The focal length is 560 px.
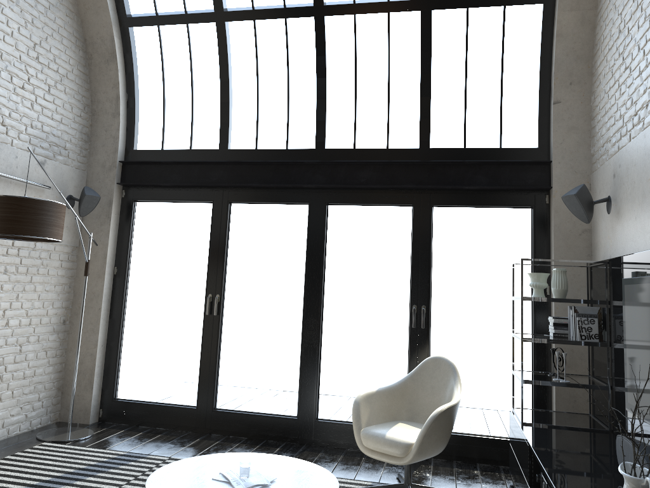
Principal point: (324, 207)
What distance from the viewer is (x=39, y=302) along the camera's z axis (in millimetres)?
5246

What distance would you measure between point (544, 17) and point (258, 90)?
2.78 m

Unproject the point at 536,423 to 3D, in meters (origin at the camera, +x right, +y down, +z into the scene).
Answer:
(1.47, 1.50, 3.90)

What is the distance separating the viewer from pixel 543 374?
4310 mm

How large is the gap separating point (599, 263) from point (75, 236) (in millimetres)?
4836

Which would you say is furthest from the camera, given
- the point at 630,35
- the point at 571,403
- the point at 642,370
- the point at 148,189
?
the point at 148,189

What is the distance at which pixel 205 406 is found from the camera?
540 cm

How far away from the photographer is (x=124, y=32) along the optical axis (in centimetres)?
586

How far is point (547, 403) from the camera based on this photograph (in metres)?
4.79

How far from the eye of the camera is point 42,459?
433 cm

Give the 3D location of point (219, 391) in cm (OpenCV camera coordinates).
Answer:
(-142, 247, 756)

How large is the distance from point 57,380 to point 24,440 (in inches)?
28.4

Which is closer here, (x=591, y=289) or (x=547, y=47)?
(x=591, y=289)

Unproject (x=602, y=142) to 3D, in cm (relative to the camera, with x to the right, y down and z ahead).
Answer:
(224, -52, 453)

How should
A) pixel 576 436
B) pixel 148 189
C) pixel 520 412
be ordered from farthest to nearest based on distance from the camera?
pixel 148 189, pixel 520 412, pixel 576 436

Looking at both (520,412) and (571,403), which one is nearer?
(520,412)

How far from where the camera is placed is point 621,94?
4059mm

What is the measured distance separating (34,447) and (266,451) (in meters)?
1.91

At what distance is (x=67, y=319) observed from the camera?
5660 mm

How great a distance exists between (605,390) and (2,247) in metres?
4.91

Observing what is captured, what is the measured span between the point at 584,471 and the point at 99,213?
486 centimetres

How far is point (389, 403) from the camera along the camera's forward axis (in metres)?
4.32

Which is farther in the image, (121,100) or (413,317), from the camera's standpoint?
(121,100)
